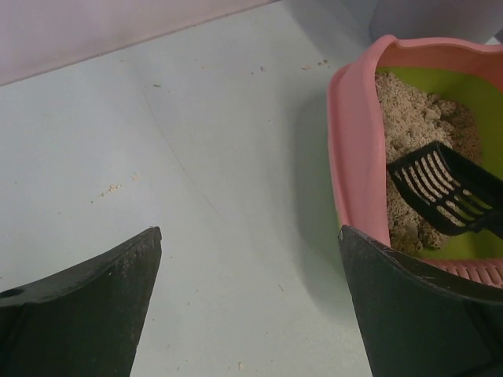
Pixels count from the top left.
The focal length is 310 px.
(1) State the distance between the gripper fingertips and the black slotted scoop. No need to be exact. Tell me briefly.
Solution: That's about 327 mm.
